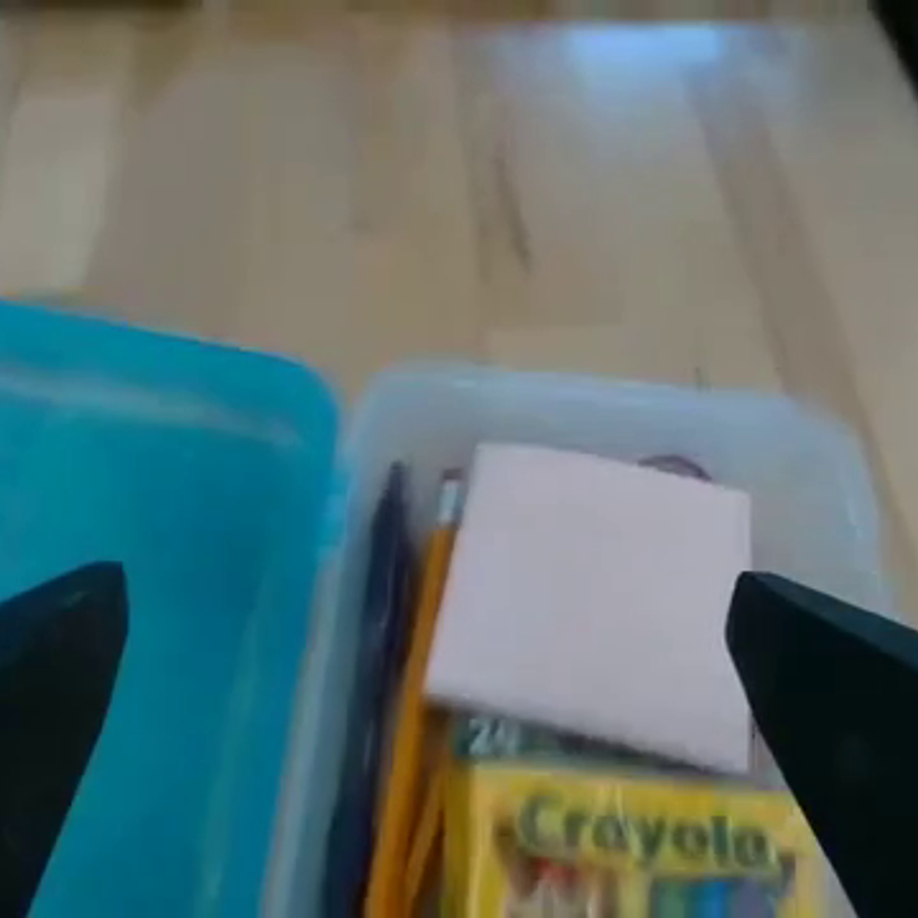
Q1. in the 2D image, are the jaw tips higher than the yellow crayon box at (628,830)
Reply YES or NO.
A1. YES.

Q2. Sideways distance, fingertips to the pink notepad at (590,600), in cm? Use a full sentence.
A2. With respect to the gripper tips, the lateral displacement of the pink notepad at (590,600) is 4.6 centimetres right.

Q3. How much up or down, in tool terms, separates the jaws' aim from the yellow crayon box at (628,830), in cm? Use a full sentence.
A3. In the end effector frame, the vertical misalignment between the approach axis and the yellow crayon box at (628,830) is 6.0 centimetres down.

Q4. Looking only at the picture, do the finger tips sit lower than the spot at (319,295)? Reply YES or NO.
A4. YES.

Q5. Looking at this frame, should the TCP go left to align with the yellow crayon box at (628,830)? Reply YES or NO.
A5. NO

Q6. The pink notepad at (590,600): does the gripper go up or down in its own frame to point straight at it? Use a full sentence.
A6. For pointing at the pink notepad at (590,600), the required vertical shift in the gripper's frame is down.

